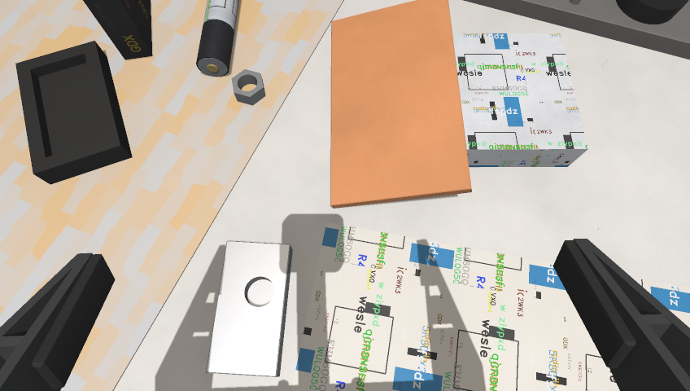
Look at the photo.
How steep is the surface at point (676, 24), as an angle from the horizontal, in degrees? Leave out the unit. 0
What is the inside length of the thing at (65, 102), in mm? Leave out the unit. 67
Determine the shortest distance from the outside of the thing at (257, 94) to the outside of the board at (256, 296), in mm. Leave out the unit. 96
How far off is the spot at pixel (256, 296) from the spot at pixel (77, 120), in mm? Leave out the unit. 161
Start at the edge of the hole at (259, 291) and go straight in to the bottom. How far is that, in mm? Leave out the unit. 9
